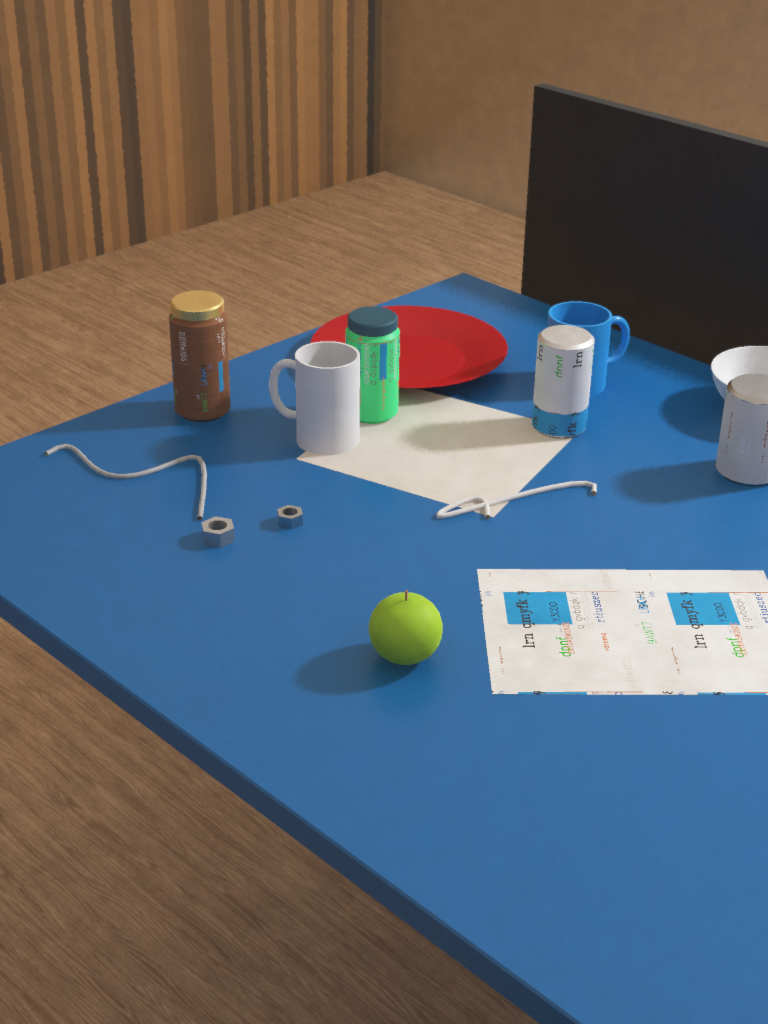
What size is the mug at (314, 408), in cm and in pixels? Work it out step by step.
Physical size: about 12.9 cm
Edge pixels: (314, 343), (314, 453)
Apparent size = 453 - 343 = 110 px
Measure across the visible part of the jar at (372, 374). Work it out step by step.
Physical size: about 14.0 cm
Edge pixels: (372, 306), (372, 423)
Apparent size = 423 - 306 = 117 px
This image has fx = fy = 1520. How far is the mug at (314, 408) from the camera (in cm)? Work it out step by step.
Distance = focal length * physical size / apparent size = 1520 * 12.9 / 110 = 178.3 cm
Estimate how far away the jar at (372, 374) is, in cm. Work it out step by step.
Distance = focal length * physical size / apparent size = 1520 * 14.0 / 117 = 181.9 cm
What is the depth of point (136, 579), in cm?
154.5
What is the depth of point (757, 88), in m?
4.211
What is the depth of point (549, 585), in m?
1.546
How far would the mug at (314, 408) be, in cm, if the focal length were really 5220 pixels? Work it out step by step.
Distance = focal length * physical size / apparent size = 5220 * 12.9 / 110 = 612.2 cm
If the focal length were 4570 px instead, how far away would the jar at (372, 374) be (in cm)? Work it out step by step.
Distance = focal length * physical size / apparent size = 4570 * 14.0 / 117 = 546.8 cm
